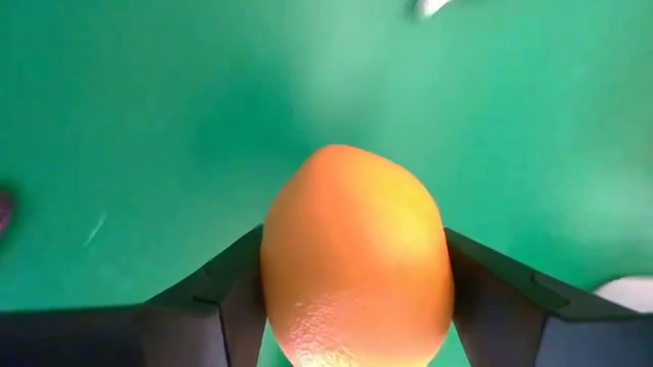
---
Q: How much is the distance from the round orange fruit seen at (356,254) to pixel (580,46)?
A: 19.5 centimetres
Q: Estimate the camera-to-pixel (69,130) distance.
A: 15.2 centimetres
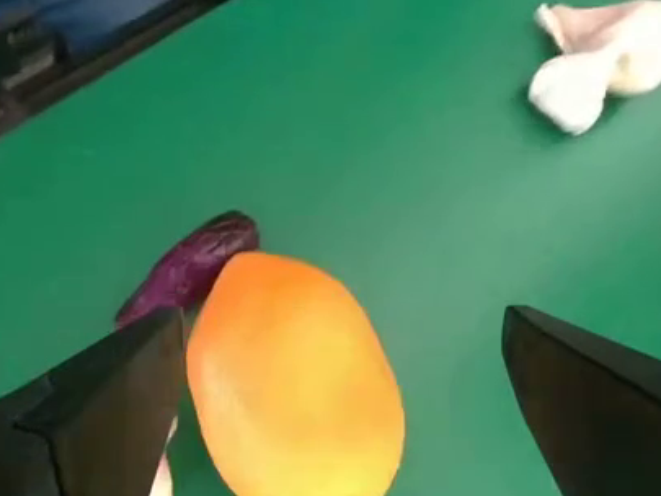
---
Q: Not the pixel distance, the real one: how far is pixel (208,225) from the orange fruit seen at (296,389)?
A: 7.2 centimetres
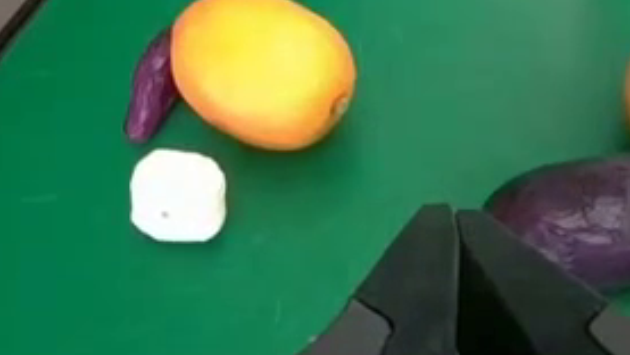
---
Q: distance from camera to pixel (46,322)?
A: 27.0 centimetres
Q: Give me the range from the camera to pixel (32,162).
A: 31.7 centimetres
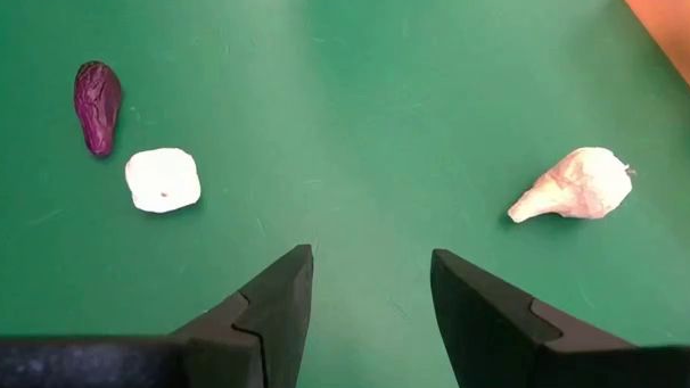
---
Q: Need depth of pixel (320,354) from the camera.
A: 17.5 centimetres
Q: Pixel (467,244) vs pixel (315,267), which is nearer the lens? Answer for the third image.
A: pixel (467,244)
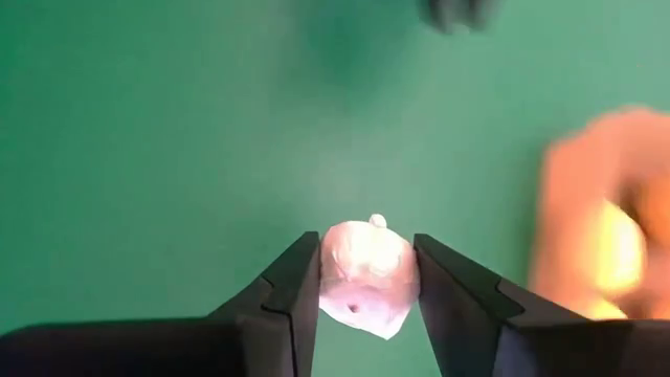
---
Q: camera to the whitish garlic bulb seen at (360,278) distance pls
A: 9.2 centimetres
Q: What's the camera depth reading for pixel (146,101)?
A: 23.8 centimetres
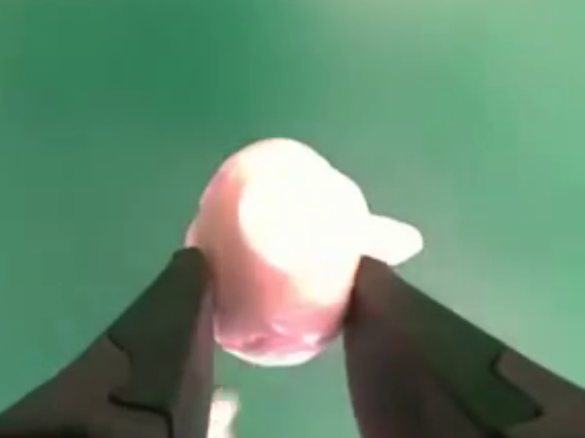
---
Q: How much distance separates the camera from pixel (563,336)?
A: 17.4 centimetres
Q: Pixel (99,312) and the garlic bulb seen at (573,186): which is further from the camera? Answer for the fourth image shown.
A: the garlic bulb seen at (573,186)
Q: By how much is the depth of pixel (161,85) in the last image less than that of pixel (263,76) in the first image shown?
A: 2.2 centimetres
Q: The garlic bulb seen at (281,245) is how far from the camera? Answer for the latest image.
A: 9.4 centimetres
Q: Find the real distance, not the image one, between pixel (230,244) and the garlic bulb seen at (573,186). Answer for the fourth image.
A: 18.9 centimetres
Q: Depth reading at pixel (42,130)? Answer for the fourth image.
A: 21.1 centimetres
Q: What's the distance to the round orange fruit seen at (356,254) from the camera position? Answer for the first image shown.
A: 7.4 centimetres
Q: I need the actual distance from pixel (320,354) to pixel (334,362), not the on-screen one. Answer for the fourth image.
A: 0.7 centimetres
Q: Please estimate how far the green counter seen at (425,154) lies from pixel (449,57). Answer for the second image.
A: 5.8 centimetres
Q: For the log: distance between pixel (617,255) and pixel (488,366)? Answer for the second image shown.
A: 8.3 centimetres
